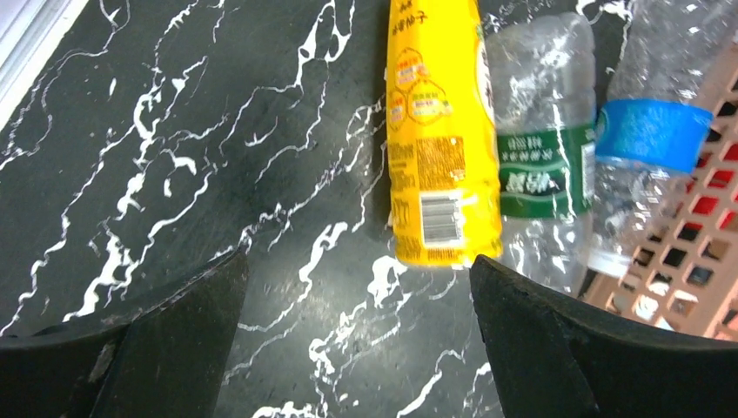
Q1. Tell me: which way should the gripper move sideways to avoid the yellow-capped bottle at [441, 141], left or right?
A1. Left.

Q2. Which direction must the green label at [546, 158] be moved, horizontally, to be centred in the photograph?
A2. Left.

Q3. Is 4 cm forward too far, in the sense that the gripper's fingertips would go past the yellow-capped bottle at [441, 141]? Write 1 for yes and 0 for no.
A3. 0

